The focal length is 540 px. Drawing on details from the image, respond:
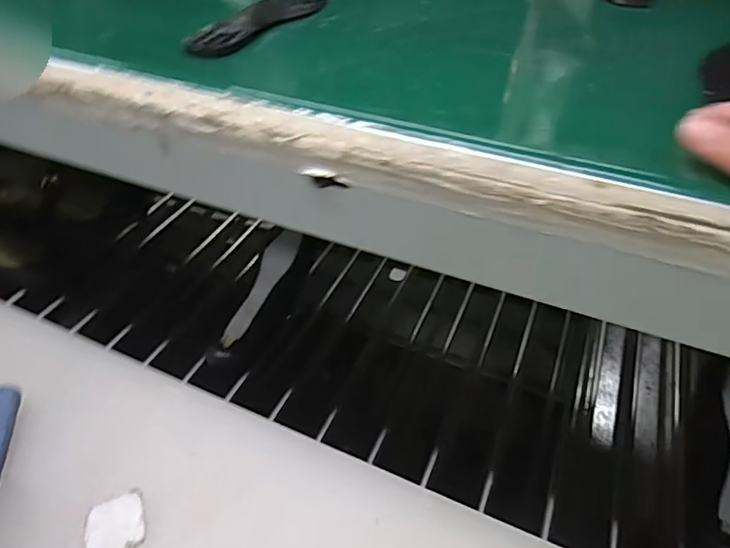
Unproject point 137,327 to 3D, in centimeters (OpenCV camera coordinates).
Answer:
(-31.7, 7.4, 74.5)

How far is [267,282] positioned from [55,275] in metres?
0.332

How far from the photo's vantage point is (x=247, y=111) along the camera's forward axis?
0.412 meters

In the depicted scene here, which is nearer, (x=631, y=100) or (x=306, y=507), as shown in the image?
(x=631, y=100)

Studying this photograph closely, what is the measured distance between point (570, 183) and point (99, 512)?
48.5 centimetres

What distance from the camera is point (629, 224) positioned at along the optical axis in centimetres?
31.5

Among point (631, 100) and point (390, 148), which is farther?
point (631, 100)

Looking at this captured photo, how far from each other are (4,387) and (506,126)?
563 mm

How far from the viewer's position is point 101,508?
19.34 inches

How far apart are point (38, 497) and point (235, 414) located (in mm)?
198

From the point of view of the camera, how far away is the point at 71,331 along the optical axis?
0.722 meters

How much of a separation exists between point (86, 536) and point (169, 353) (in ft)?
0.864

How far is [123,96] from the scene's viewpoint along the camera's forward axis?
42.7 centimetres

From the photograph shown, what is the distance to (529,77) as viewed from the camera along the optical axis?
1.584 ft

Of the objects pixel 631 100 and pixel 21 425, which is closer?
pixel 631 100

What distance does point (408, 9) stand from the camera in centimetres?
62.4

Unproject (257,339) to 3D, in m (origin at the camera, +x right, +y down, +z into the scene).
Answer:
(-0.139, 0.085, 0.694)

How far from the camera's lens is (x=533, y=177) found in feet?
1.122

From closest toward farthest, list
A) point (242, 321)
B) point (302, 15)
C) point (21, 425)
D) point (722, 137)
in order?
1. point (722, 137)
2. point (21, 425)
3. point (302, 15)
4. point (242, 321)

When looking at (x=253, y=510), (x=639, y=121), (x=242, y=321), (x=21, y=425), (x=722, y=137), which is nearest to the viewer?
(x=722, y=137)

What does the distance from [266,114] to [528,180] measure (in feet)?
0.655

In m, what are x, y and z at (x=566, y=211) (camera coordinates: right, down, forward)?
(0.121, -0.038, 0.330)

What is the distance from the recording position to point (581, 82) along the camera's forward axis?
47.5 centimetres
